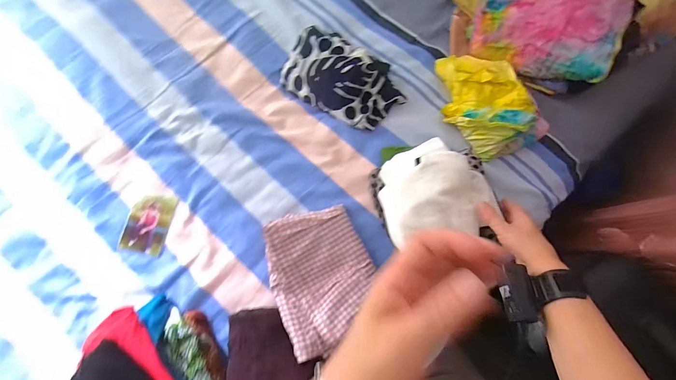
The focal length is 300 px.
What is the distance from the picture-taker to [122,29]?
733mm

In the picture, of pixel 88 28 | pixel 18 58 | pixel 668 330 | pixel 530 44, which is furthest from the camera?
pixel 18 58

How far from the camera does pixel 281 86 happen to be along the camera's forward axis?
680 millimetres

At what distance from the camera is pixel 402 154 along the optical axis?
557mm

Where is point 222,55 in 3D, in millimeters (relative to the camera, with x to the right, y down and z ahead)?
(-271, -316, 705)

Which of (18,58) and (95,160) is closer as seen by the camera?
(95,160)

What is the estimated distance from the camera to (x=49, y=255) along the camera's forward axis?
24.40 inches

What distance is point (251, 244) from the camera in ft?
1.990

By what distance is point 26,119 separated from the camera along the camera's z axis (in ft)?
2.263

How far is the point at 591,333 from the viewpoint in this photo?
32.8 cm

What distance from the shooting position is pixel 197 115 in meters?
0.682

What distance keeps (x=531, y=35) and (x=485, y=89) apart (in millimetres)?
146

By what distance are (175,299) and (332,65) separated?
566mm

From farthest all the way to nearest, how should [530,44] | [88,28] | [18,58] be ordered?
[18,58], [88,28], [530,44]

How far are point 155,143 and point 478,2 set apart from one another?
77.4 centimetres

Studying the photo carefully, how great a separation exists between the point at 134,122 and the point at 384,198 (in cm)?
58.4

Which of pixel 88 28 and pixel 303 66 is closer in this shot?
pixel 303 66

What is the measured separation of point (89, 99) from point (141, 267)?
40.9 centimetres

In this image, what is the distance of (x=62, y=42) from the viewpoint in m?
0.722

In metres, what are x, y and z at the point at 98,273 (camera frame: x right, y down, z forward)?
(-0.480, 0.168, 0.604)

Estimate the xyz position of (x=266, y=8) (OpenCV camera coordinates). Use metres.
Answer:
(-0.172, -0.437, 0.726)

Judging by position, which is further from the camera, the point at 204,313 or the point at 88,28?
the point at 88,28

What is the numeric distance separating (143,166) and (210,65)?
0.903 feet
